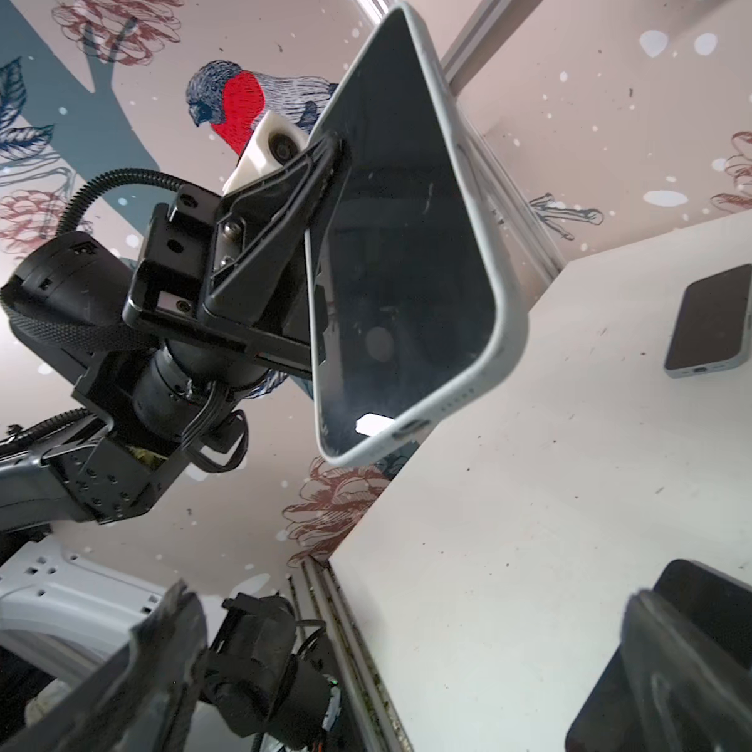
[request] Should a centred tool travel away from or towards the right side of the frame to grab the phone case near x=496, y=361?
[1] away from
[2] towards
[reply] 2
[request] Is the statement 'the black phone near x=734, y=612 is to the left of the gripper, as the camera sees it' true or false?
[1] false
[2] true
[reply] 1
